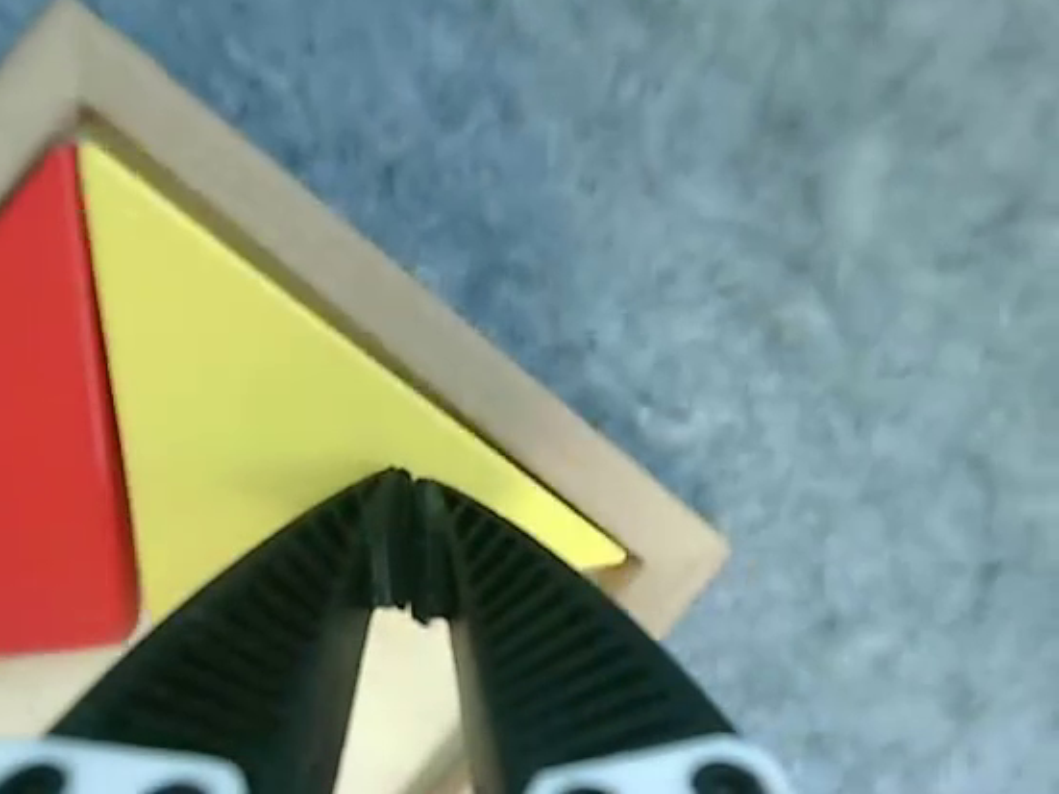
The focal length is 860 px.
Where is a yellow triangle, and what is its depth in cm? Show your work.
Position in the image: (254, 410)
Edges: (151, 615), (356, 348)
Size in the image = sqrt((356 - 151)^2 + (615 - 348)^2) = 337 px
True size: about 4.7 cm
Depth = focal length * true size / size in the image = 860 * 4.7 / 337 = 12.0 cm
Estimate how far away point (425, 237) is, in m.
0.125
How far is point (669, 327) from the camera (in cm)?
12.9
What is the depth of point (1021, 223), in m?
0.132
